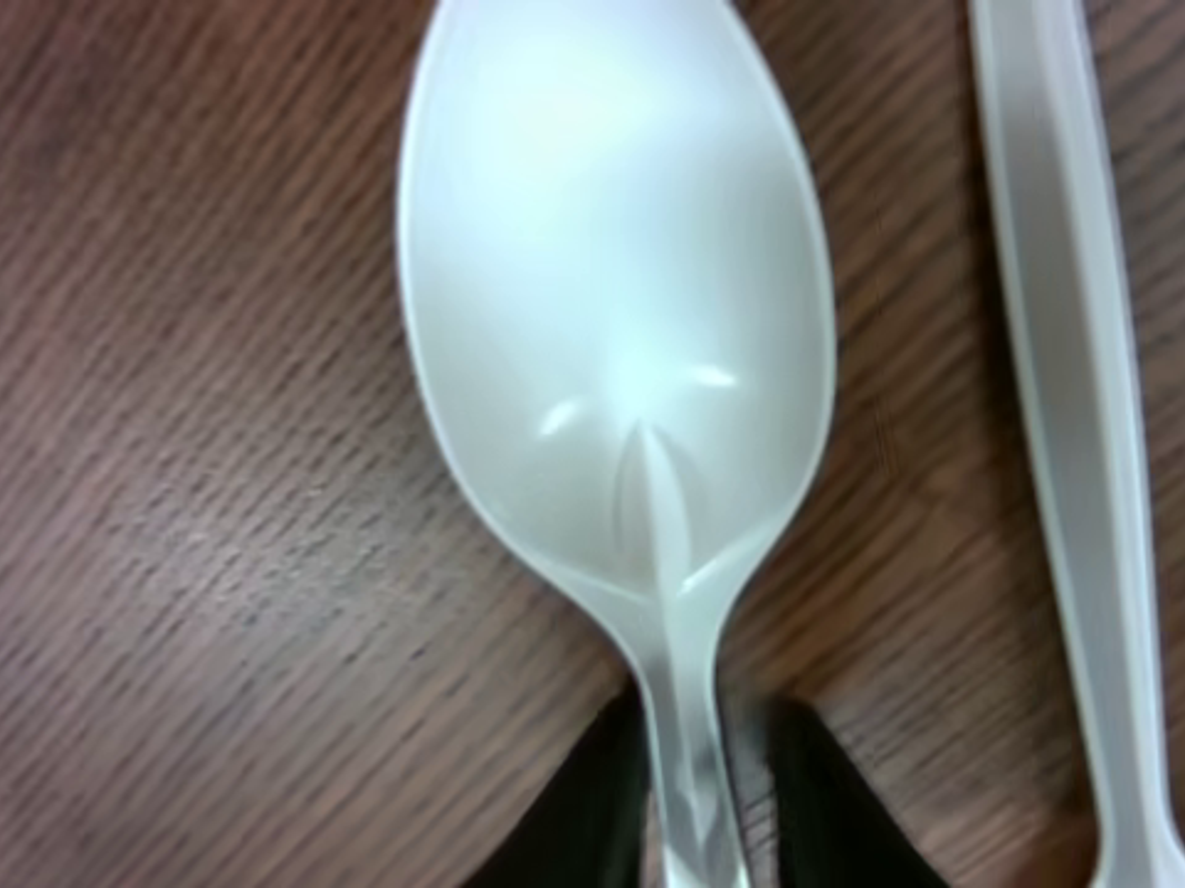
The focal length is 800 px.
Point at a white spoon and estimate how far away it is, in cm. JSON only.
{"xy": [613, 267], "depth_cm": 8.1}
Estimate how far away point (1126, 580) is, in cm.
9.1
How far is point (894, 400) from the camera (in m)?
0.09
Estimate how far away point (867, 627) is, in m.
0.09
